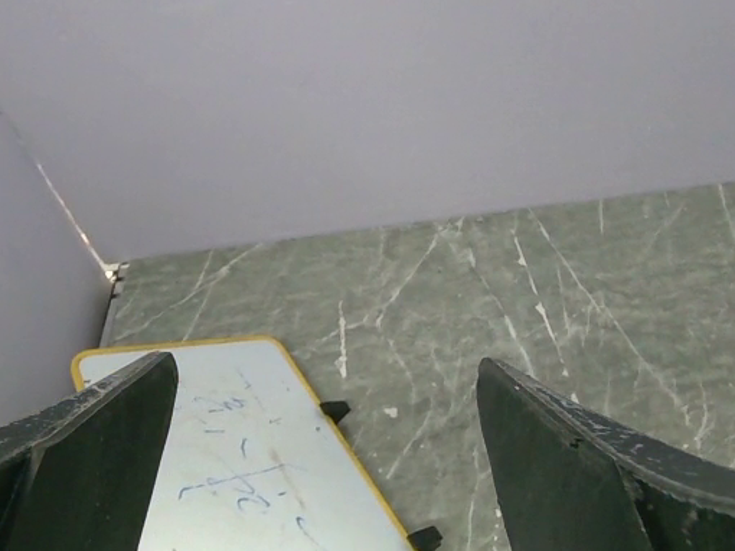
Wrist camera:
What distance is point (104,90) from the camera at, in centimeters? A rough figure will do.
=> Maybe 57 centimeters.
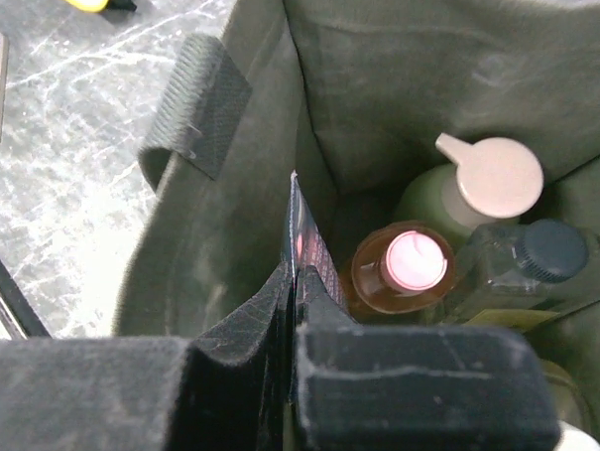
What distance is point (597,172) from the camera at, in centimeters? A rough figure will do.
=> Maybe 24 centimeters.
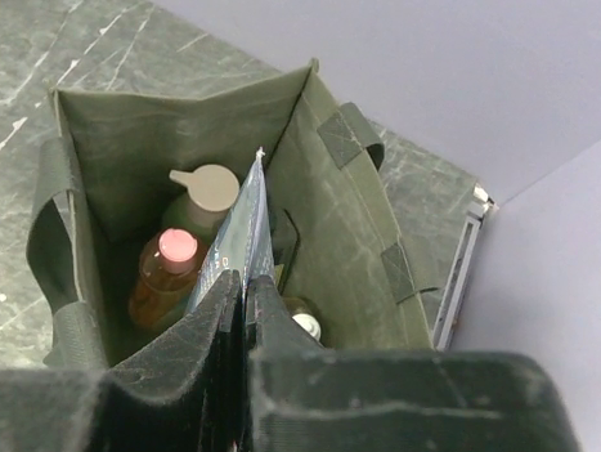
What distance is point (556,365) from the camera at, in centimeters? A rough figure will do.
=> Maybe 50 centimeters.
